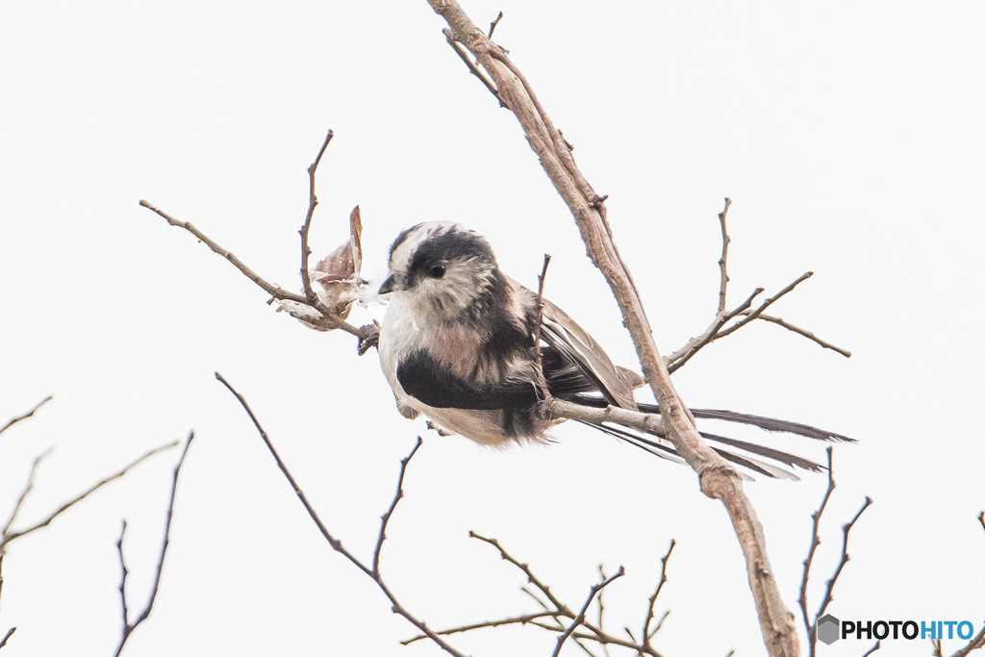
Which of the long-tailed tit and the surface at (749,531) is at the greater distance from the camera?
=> long-tailed tit
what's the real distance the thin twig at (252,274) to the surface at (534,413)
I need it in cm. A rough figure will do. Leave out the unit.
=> 7
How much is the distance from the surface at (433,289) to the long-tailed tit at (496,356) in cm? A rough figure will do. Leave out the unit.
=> 2
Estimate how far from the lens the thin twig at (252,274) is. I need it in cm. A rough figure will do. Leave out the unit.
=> 33
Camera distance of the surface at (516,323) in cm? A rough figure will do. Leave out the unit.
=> 35
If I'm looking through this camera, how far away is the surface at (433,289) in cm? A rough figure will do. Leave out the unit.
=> 34
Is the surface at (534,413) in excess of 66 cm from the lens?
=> no
